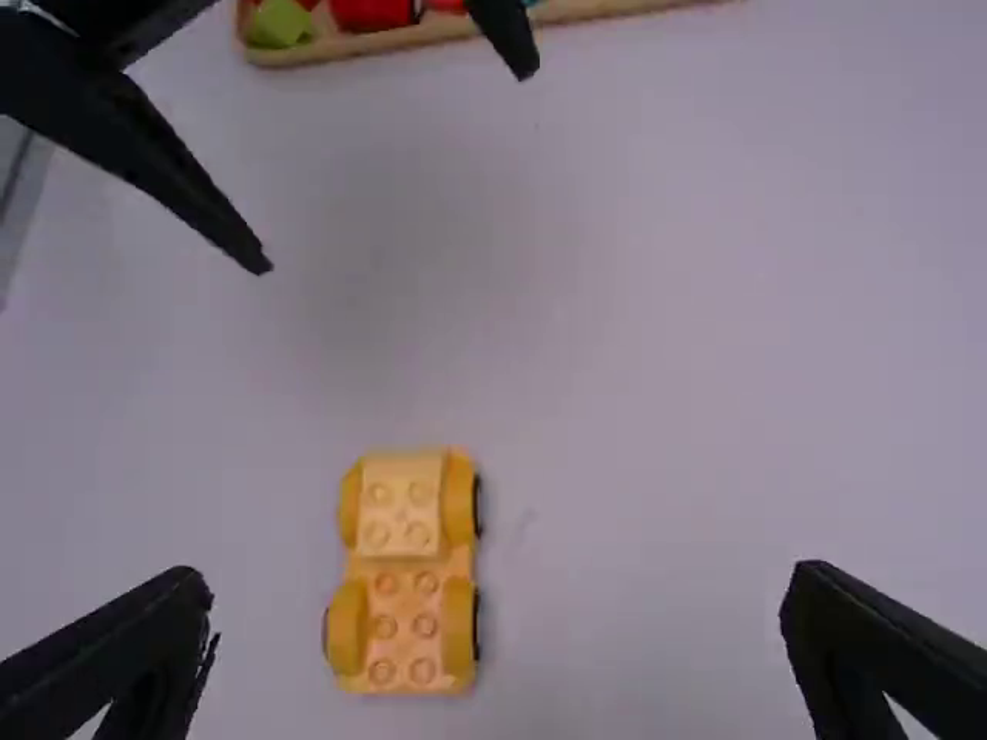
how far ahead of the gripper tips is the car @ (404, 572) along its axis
about 11.0 cm

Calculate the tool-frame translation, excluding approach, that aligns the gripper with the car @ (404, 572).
left 3.7 cm / down 10.1 cm

